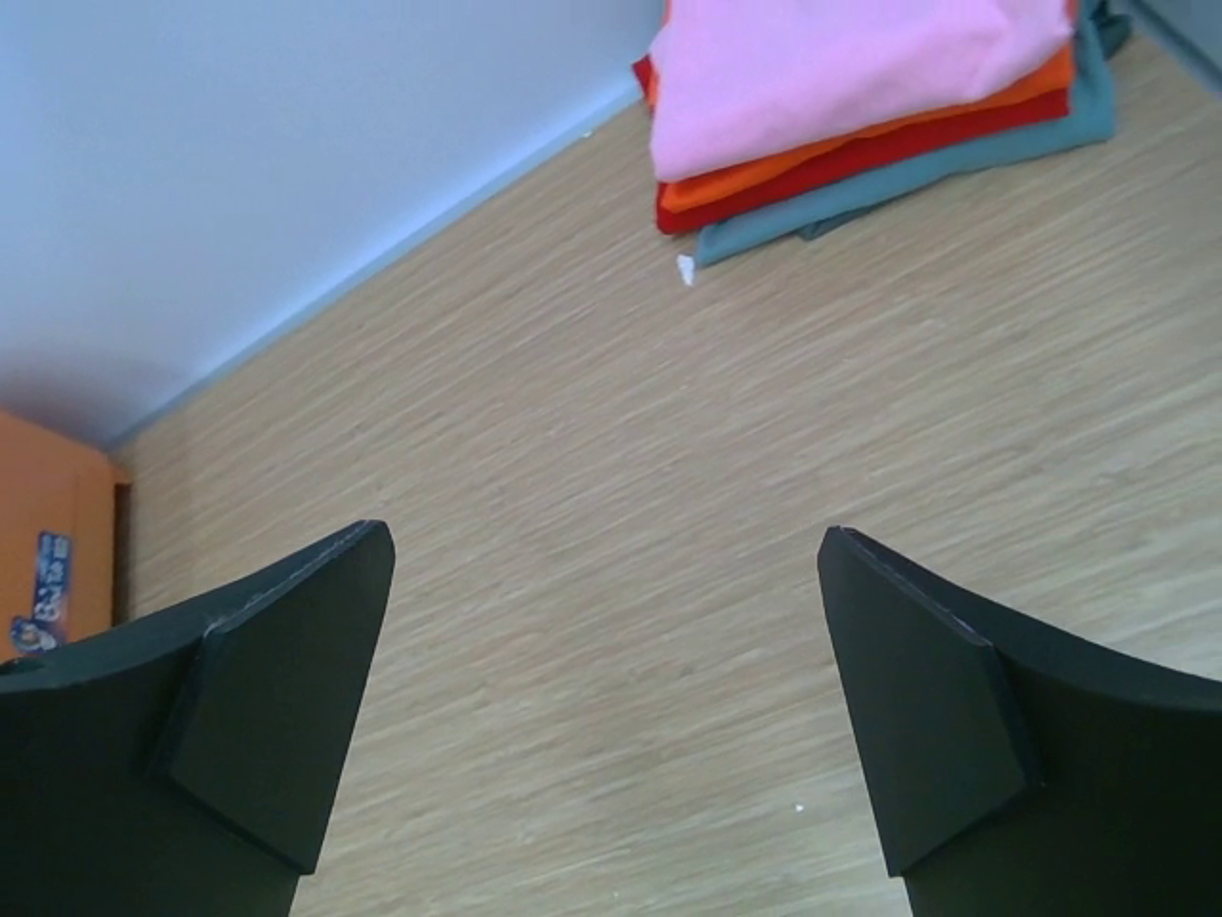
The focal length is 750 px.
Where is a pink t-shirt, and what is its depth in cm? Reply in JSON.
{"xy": [760, 77], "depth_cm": 40.9}
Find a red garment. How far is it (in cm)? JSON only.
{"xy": [863, 153], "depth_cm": 43.7}
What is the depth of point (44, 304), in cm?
68.9
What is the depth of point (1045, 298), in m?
0.406
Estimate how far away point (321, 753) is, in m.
0.117
